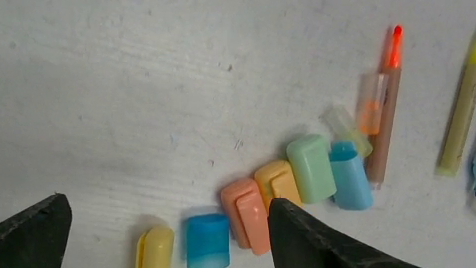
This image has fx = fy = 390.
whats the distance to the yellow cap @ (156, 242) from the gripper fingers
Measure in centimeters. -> 7 cm, roughly.
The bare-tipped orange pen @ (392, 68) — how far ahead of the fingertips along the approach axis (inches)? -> Roughly 5 in ahead of the tips.
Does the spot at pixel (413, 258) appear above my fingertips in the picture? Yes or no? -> No.
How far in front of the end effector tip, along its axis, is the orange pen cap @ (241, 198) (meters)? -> 0.05 m or so.
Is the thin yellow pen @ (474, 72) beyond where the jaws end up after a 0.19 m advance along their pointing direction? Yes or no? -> no
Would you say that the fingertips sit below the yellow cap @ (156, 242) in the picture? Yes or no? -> No.
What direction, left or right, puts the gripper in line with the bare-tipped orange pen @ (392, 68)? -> right
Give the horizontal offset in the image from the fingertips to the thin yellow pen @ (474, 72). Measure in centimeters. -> 21 cm to the right, approximately.
